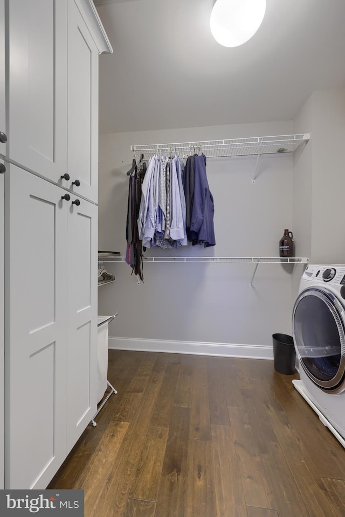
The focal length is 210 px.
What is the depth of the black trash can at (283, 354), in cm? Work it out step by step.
Opposite edges: (283, 333), (285, 374)
Physical size: about 36.3 cm
Size in the image = sqrt((285 - 283)^2 + (374 - 333)^2) = 41 px
Depth = focal length * physical size / size in the image = 210 * 36.3 / 41 = 185.9 cm
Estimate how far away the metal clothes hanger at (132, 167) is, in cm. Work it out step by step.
Opposite edges: (135, 158), (127, 176)
Physical size: about 17.7 cm
Size in the image = sqrt((135 - 127)^2 + (176 - 158)^2) = 20 px
Depth = focal length * physical size / size in the image = 210 * 17.7 / 20 = 185.8 cm
